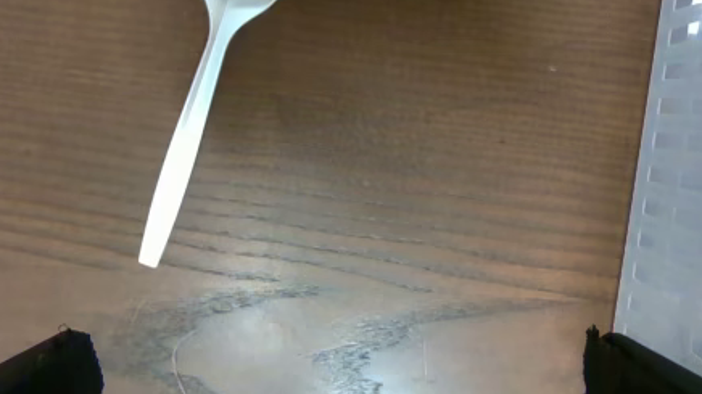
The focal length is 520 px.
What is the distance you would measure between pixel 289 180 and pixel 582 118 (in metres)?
0.125

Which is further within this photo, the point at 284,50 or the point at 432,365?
the point at 432,365

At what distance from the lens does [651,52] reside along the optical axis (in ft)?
0.714

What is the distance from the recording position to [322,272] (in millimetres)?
223

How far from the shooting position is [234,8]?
199mm

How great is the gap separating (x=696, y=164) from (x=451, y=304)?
106 millimetres

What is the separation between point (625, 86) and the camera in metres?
0.219

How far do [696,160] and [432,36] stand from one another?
0.106 meters

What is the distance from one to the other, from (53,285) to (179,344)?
0.190 feet

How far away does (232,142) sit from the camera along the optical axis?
21.2 cm

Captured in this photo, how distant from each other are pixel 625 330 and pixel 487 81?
12.1 centimetres

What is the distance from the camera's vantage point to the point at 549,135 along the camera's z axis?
0.220m

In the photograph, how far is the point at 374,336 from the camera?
0.751 ft

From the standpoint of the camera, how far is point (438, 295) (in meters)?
0.228

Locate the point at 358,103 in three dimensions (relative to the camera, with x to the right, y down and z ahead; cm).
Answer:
(0.3, -3.8, 21.3)

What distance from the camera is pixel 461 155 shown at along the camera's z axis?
219 mm

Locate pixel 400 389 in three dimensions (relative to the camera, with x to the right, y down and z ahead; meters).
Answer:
(0.021, 0.085, 0.233)

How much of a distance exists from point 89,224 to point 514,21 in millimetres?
193

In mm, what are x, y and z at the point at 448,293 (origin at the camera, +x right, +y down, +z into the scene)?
(42, 41, 228)

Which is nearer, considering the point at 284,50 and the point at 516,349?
the point at 284,50
